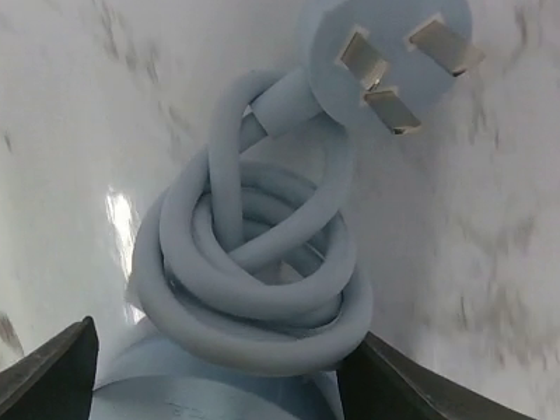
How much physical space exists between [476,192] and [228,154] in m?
0.070

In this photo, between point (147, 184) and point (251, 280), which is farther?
point (147, 184)

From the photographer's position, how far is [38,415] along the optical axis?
0.312 feet

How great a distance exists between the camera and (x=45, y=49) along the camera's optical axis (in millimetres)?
150

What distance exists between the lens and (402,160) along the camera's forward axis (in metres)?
0.150

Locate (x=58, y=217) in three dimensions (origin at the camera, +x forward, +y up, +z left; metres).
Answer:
(0.159, -0.002, 0.067)

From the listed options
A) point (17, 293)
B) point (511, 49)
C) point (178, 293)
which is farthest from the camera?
point (17, 293)

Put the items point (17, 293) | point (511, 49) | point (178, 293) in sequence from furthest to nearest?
point (17, 293)
point (511, 49)
point (178, 293)

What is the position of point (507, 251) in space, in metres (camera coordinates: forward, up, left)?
(0.154, -0.011, -0.061)

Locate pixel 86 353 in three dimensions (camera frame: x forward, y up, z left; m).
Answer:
(0.130, -0.036, 0.048)

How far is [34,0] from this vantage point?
14.7cm

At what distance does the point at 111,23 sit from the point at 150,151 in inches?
1.40

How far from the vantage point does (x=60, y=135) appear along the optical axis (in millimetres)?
154

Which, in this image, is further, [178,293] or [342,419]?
[342,419]

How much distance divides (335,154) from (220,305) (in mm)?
44

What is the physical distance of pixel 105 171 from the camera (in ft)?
0.510

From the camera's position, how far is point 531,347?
158 millimetres

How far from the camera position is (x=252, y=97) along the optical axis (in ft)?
0.403

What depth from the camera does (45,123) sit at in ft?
0.504

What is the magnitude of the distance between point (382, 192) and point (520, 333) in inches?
2.21

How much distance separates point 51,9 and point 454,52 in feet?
0.342

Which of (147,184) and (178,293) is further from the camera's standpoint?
(147,184)

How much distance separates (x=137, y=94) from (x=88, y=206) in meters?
0.036
